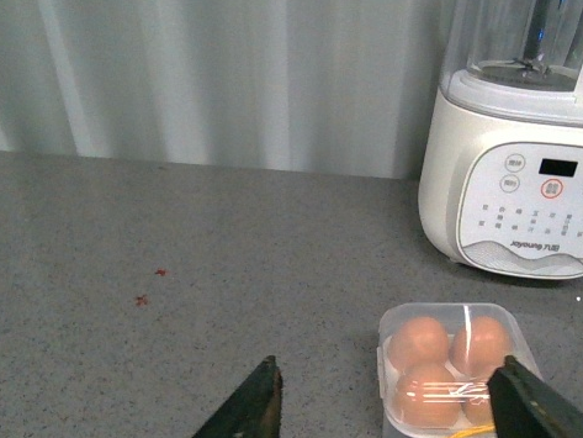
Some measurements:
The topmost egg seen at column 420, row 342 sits 253 millimeters from the gripper's fingertips.
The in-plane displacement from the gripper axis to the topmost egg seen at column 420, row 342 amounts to 49 millimeters right and 149 millimeters down.
